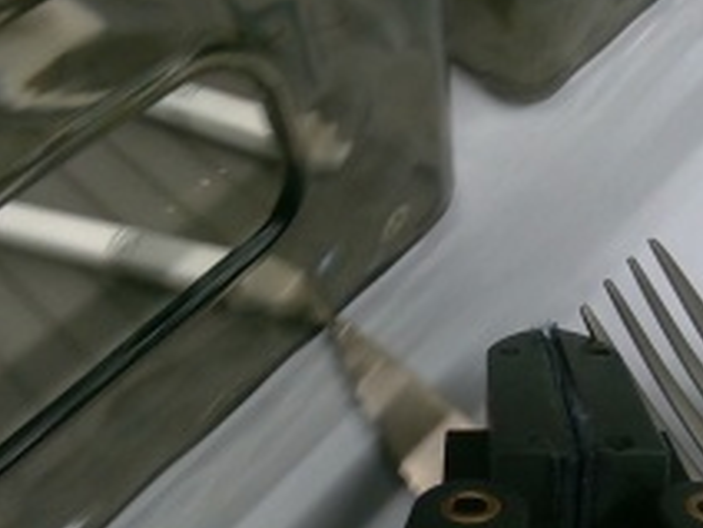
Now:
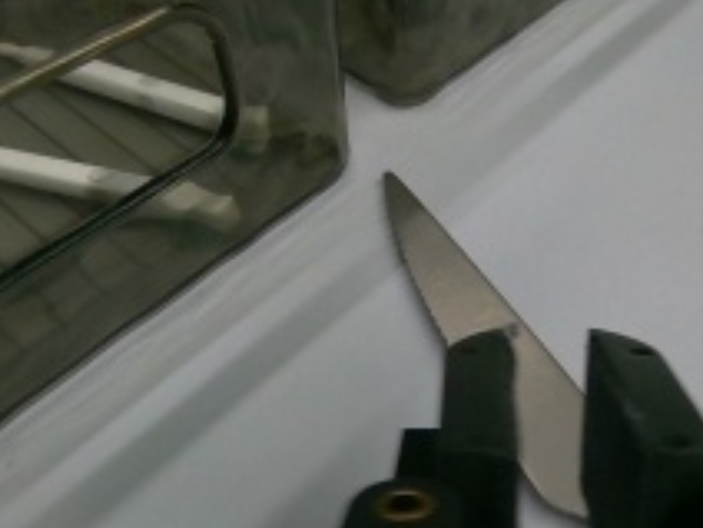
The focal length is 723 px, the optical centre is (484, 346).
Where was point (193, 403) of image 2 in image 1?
out of view
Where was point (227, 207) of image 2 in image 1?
[295, 289]
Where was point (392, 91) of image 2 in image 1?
[509, 82]
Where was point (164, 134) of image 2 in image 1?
[211, 157]
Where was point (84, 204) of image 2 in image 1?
[114, 266]
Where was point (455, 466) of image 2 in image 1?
on the gripper
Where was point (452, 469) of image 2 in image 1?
on the gripper
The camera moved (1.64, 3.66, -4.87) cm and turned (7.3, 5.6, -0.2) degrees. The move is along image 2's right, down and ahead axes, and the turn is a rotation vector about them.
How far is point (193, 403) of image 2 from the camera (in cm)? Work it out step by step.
Same point in image 1: out of view, so can't triangulate
Depth ≈ 15.2 cm
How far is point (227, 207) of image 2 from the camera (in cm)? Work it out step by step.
Same point in image 1: (295, 289)
Lens distortion: small
Corrected for the turn = (295, 289) rotated by (-7.3, -5.6, 0.2) degrees = (218, 380)
Parallax in y = 380 − 207 = 173 px
Pixels from centre = 380 − 346 = 34 px
Depth = (focal length × move down − pixels from centre × move ahead) / parallax = (723 × 3.66 − 34 × (-4.87)) / 173 = (2646.18 − (-165.58)) / 173 = 2811.76 / 173 = 16.3 cm
